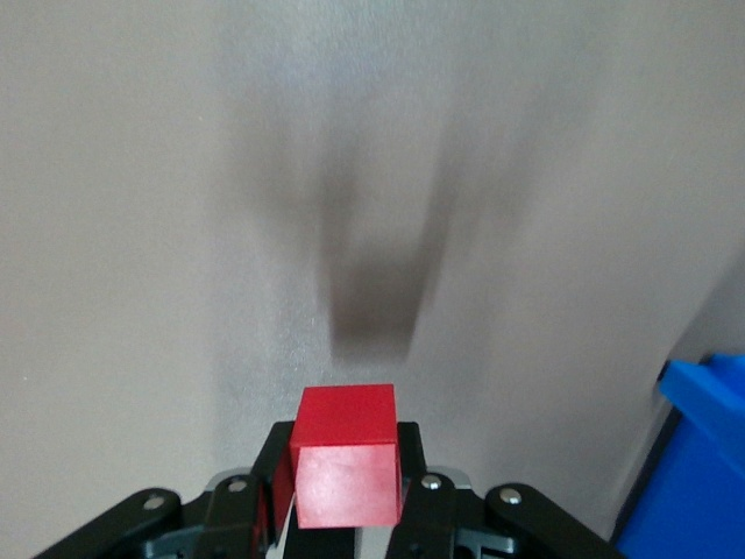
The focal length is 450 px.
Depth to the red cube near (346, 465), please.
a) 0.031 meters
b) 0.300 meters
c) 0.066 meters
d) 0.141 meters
d) 0.141 meters
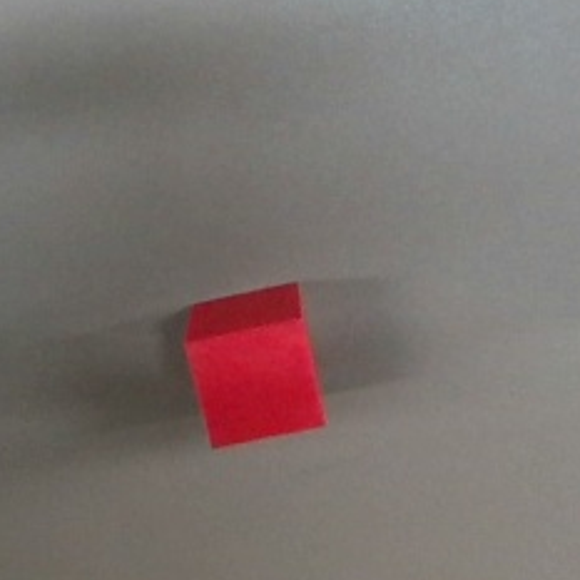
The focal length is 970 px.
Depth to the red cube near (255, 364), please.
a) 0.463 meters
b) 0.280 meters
b) 0.280 meters
